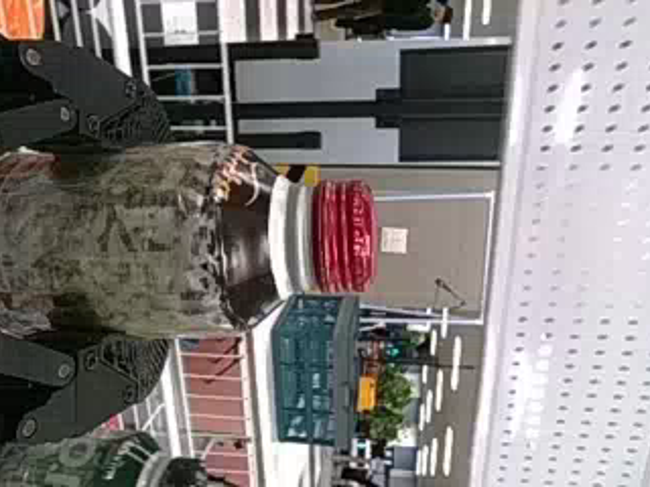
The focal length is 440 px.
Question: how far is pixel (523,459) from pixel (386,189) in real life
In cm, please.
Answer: 168.9 cm

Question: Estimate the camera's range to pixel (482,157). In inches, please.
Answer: 52.8 in

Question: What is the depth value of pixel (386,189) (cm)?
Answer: 207.4 cm

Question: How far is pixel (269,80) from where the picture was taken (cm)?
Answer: 205.7 cm

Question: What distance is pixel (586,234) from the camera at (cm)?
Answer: 38.6 cm

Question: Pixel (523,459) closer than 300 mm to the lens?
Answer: no

